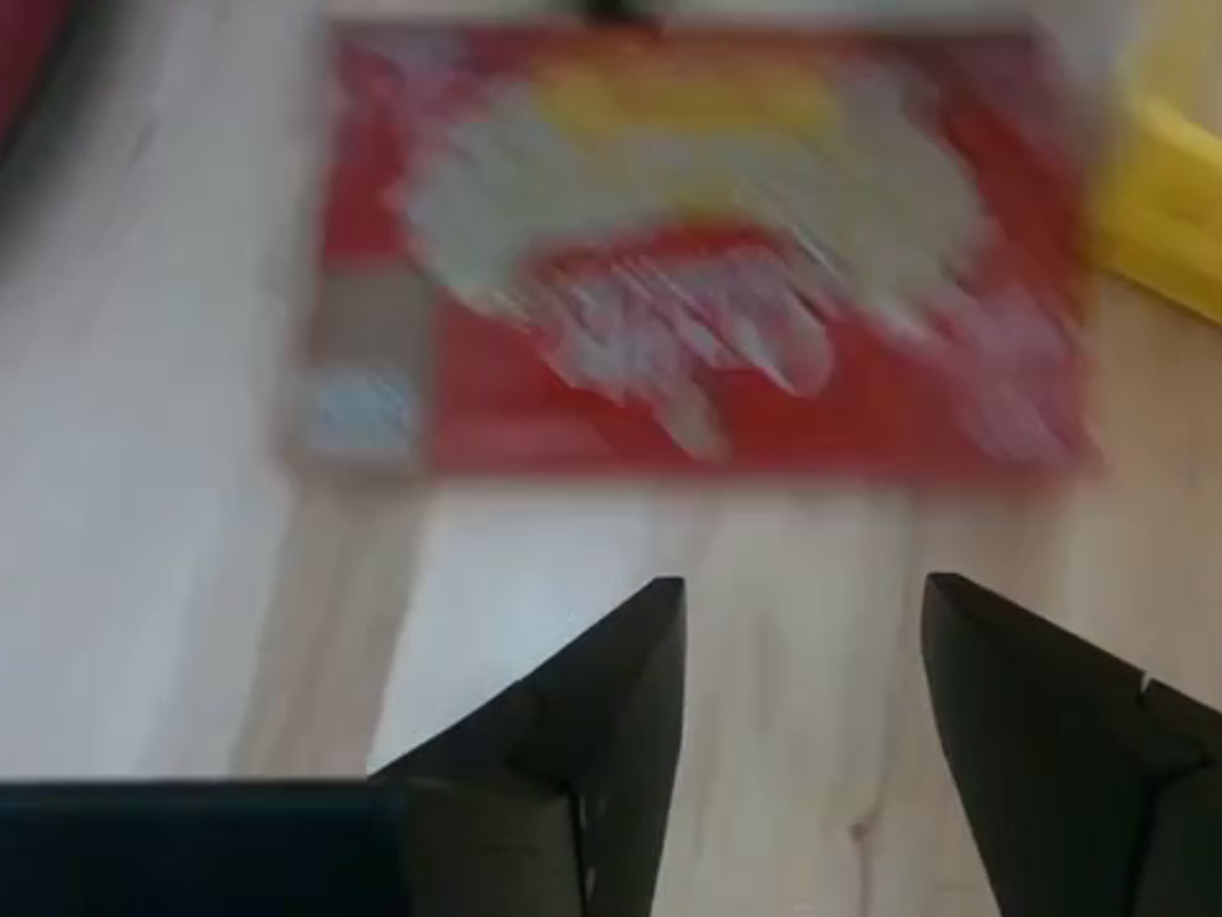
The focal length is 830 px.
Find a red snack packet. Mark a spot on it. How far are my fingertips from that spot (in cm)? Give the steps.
Where the fingertips would meet: at (815, 611), depth: about 11.0 cm
Red snack packet: at (701, 243), depth: about 16.9 cm
Ahead = object depth - fingertip depth = 16.9 - 11.0 = 5.9 cm
Right of the fingertips: about -1.8 cm
Down from the fingertips: about -6.5 cm
Distance = sqrt(ahead^2 + right^2 + down^2) = sqrt(5.9^2 + (-1.8)^2 + (-6.5)^2) = 9.0 cm
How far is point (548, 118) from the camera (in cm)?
17.4
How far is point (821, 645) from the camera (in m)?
0.17
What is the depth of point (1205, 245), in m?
0.15
